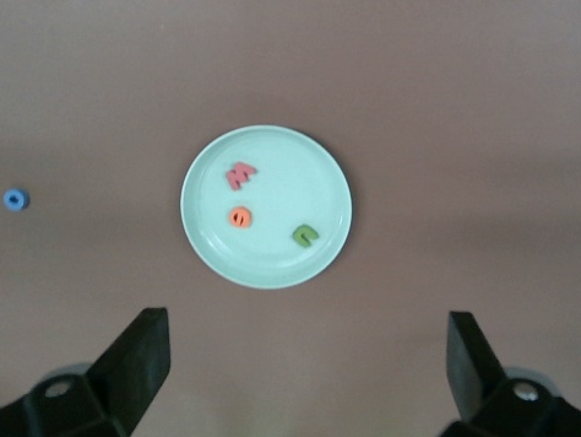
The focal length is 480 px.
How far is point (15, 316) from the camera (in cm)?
61.2
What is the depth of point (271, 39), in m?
0.537
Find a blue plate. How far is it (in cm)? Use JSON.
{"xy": [296, 199], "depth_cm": 57.0}
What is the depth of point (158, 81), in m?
0.548
